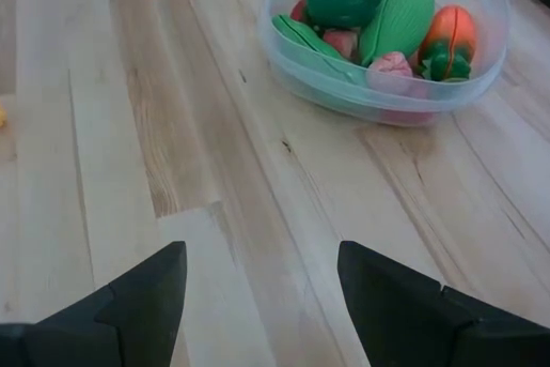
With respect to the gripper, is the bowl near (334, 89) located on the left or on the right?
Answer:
right
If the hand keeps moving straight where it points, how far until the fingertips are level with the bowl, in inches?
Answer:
roughly 6.1 inches
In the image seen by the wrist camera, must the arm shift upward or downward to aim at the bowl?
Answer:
up
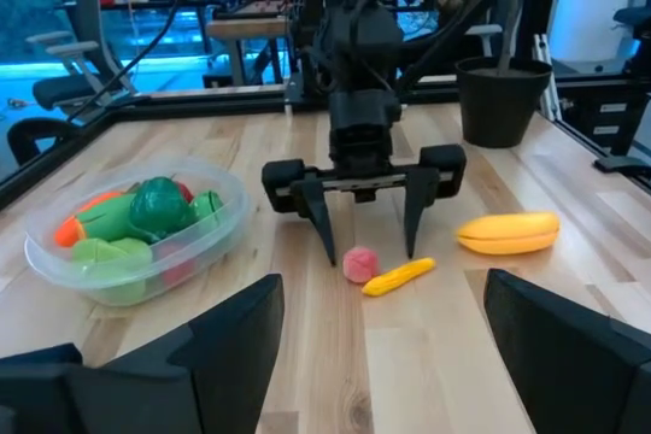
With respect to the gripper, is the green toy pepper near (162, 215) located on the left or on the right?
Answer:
left
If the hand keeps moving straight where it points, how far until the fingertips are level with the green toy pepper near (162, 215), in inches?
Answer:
roughly 7.7 inches
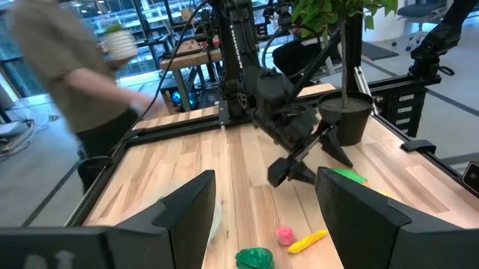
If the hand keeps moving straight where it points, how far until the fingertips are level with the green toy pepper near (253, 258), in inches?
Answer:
roughly 6.1 inches
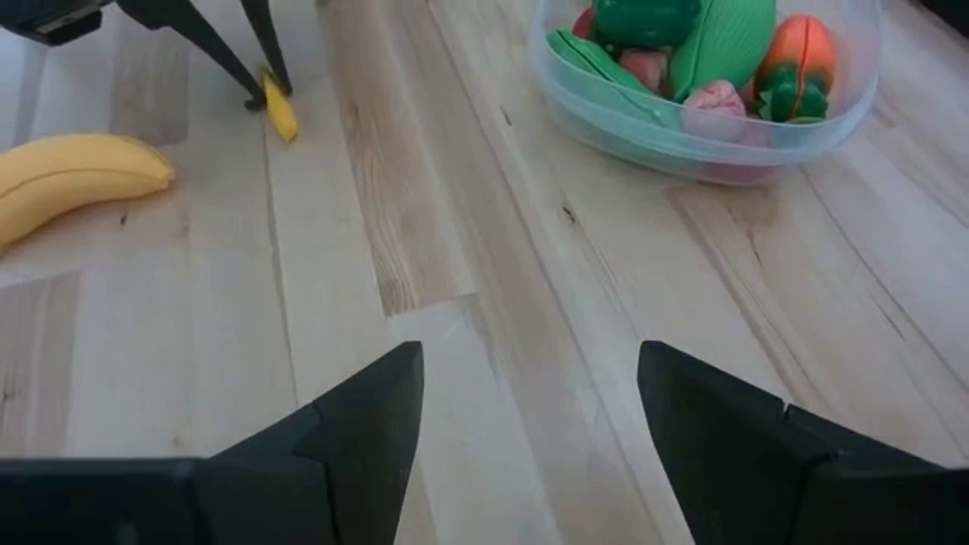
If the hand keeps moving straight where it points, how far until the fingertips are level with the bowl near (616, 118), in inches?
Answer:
roughly 6.0 inches
